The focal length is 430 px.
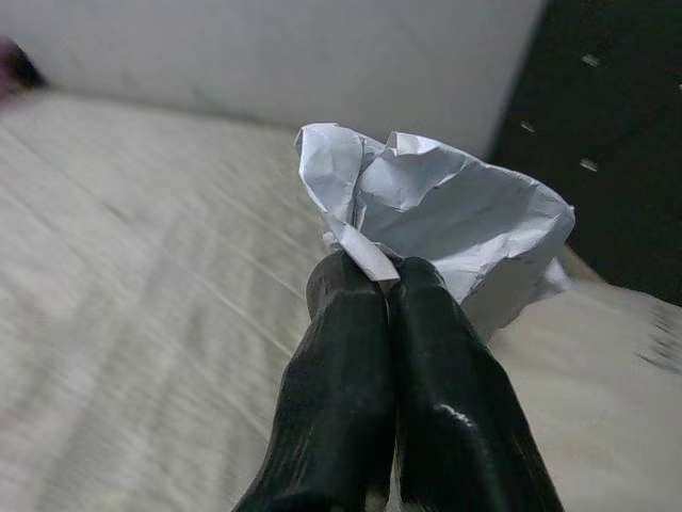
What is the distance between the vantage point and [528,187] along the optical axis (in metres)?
0.108

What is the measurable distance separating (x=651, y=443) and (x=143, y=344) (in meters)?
0.481

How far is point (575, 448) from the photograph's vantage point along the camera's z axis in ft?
1.019

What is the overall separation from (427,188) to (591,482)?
281mm

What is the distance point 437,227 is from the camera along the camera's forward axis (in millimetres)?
115

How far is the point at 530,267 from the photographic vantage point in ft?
0.382

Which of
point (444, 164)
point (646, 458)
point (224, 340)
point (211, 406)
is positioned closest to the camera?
point (444, 164)

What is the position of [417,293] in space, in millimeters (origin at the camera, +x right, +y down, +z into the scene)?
(13, 7, 74)

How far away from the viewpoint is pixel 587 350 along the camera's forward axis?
1.351ft

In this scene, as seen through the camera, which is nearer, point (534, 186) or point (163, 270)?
point (534, 186)

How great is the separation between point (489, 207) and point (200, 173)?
0.833 metres

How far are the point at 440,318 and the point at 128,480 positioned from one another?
403mm

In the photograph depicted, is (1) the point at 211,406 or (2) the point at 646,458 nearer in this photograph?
(2) the point at 646,458

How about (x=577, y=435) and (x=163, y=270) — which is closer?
(x=577, y=435)

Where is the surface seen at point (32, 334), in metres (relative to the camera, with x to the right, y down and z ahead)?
(-0.342, 0.090, 0.483)

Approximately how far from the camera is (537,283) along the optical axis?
12.3 centimetres

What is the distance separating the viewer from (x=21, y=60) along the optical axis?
3.342ft

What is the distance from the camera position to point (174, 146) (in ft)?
3.089

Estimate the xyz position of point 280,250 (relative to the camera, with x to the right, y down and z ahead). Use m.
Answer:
(-0.095, -0.005, 0.692)

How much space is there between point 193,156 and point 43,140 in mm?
294

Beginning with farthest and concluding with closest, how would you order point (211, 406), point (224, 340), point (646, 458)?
point (224, 340) → point (211, 406) → point (646, 458)

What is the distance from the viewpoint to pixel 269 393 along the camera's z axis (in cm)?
46.7

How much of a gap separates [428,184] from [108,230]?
670mm
